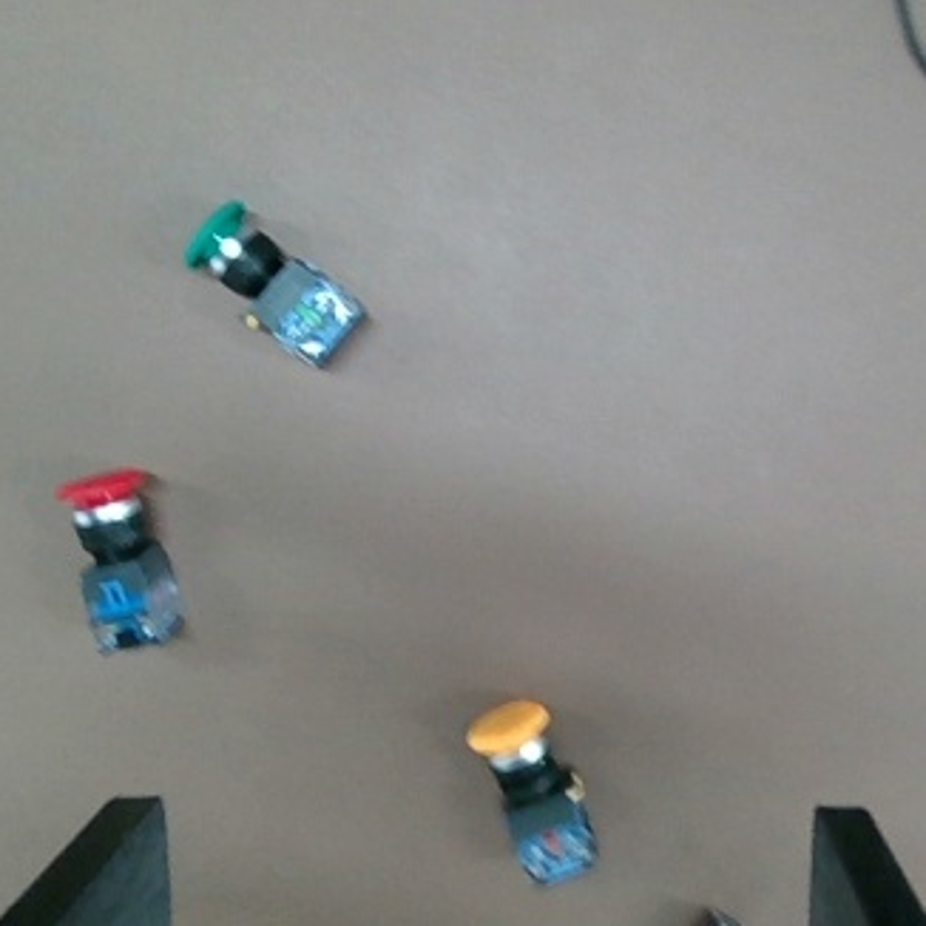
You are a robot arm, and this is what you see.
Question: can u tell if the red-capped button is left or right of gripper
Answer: Left

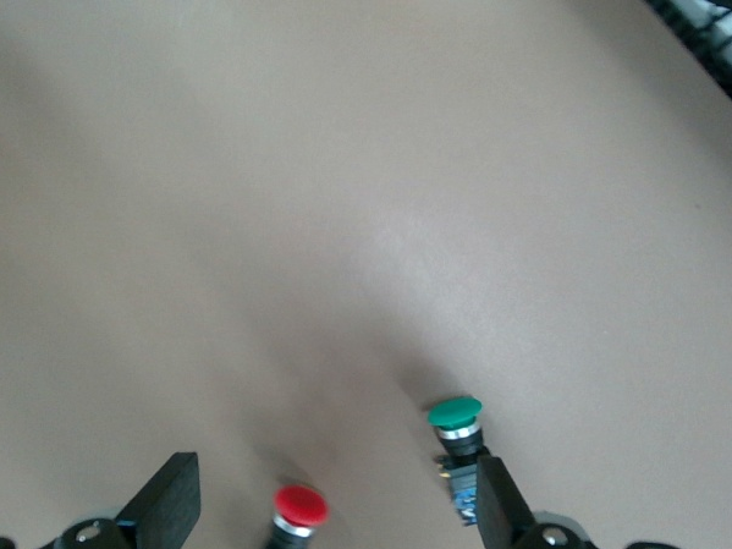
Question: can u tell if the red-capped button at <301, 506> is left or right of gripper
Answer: Left

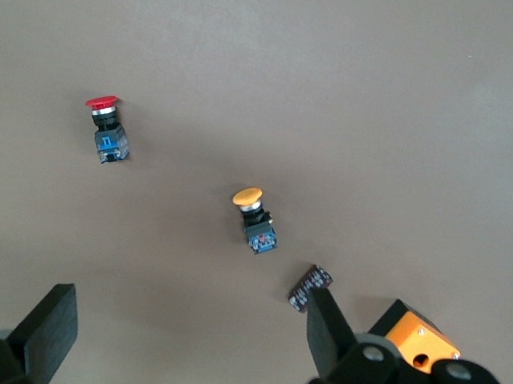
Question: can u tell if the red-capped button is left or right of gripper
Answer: Left

